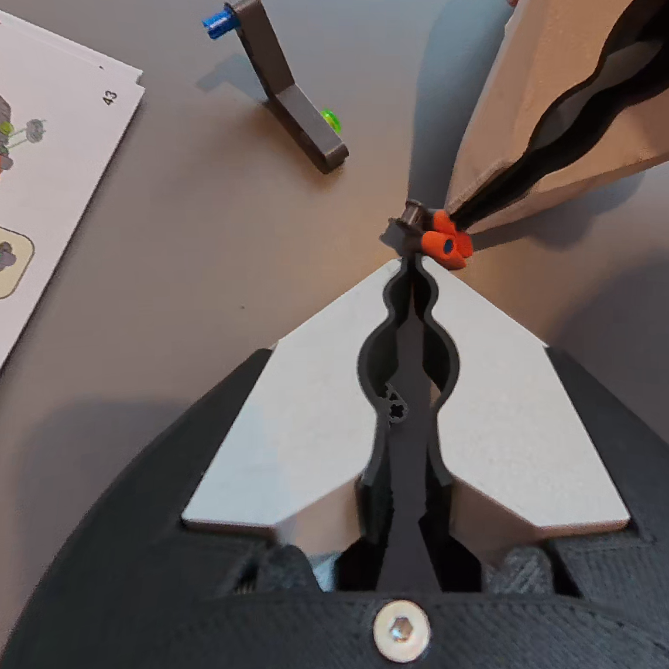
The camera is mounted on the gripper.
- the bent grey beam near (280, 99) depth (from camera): 14.3 cm
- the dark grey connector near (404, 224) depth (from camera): 14.8 cm
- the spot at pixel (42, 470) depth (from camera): 14.4 cm
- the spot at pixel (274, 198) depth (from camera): 15.0 cm
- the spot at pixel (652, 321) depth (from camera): 16.0 cm
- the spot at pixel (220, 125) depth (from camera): 14.9 cm
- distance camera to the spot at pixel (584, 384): 8.1 cm
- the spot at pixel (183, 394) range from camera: 14.7 cm
